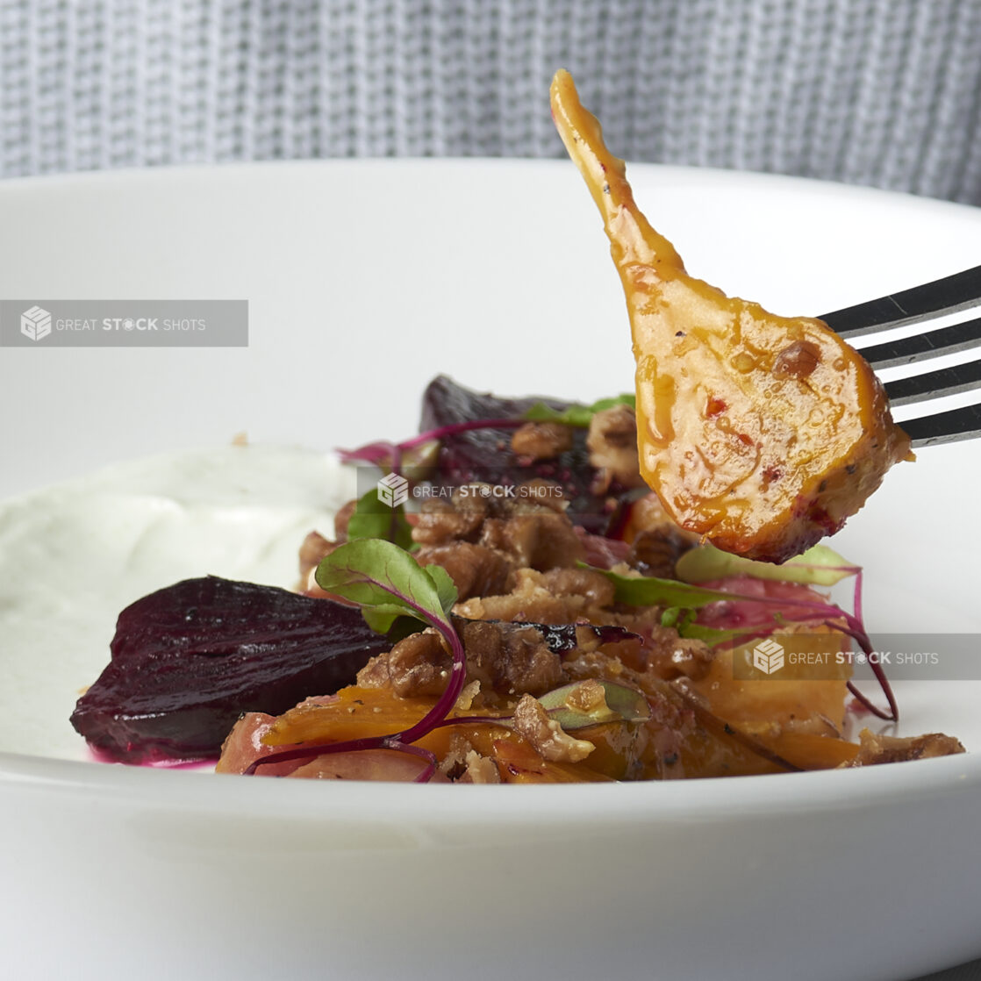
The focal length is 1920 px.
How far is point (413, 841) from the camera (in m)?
0.202
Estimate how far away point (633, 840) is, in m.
0.203
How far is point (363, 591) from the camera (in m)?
0.265
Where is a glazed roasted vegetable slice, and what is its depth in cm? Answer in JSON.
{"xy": [732, 385], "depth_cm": 24.8}
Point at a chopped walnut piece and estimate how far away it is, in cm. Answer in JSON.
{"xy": [526, 604], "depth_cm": 28.3}
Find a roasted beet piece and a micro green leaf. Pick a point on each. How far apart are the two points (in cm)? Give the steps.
Roasted beet piece: at (216, 665), depth ≈ 28.3 cm
Micro green leaf: at (791, 569), depth ≈ 32.0 cm
Difference in the image plane ≈ 9.1 cm
Depth difference = 32.0 - 28.3 = 3.7 cm
Distance = √(difference in the image plane² + depth difference²) = √(9.1² + 3.7²) = 9.8 cm
